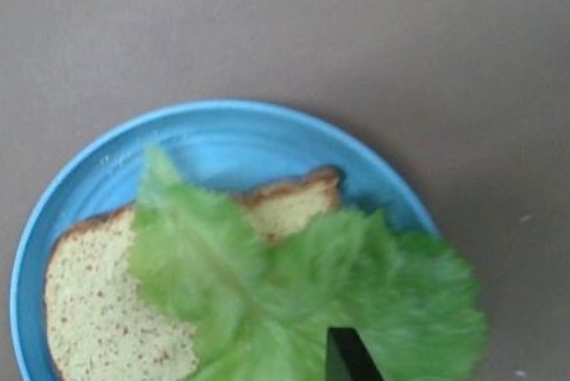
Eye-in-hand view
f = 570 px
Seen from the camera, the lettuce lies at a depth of 233 millimeters.
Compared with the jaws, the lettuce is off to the right.
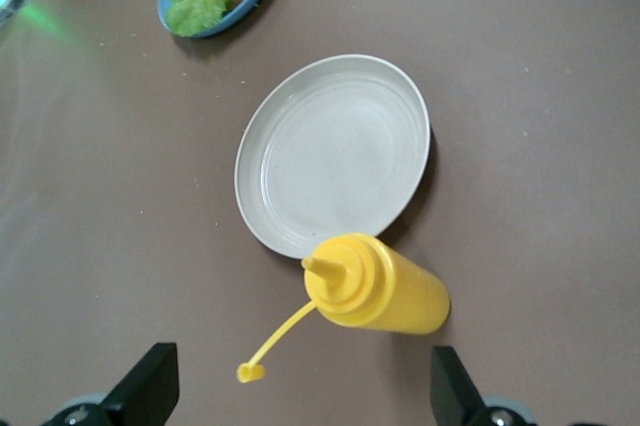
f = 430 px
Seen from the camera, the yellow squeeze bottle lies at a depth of 205 millimeters.
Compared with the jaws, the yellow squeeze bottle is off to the right.
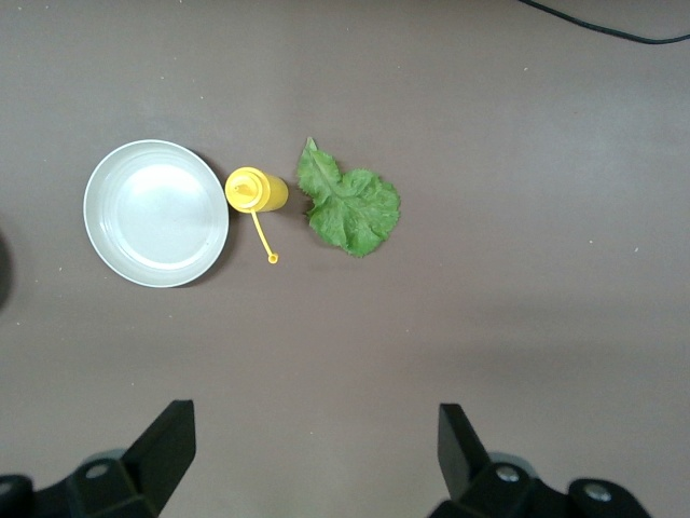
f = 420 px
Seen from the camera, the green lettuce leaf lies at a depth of 567 millimeters.
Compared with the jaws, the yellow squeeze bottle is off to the left.
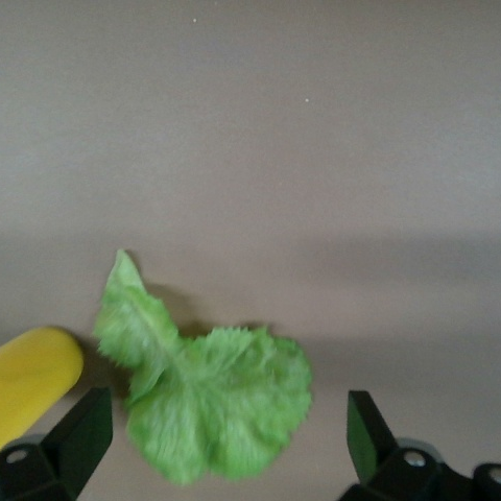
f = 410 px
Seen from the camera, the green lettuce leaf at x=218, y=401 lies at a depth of 263 millimeters.
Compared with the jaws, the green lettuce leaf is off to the left.
